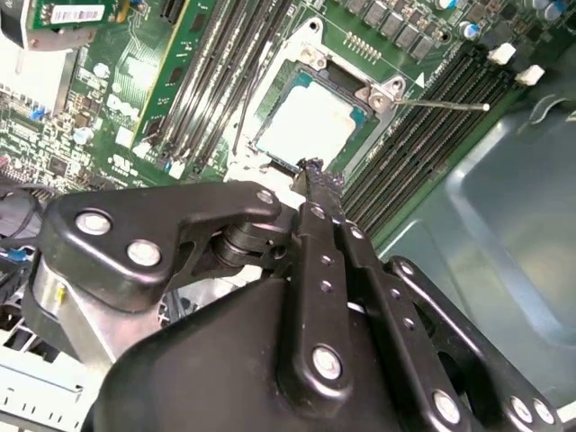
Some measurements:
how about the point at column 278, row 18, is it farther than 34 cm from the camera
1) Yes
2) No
2)
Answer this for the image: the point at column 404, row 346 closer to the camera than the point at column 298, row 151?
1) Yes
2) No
1)
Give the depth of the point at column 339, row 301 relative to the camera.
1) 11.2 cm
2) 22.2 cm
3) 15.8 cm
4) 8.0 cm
4)
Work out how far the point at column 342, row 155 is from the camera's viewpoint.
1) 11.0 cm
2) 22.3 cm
2)
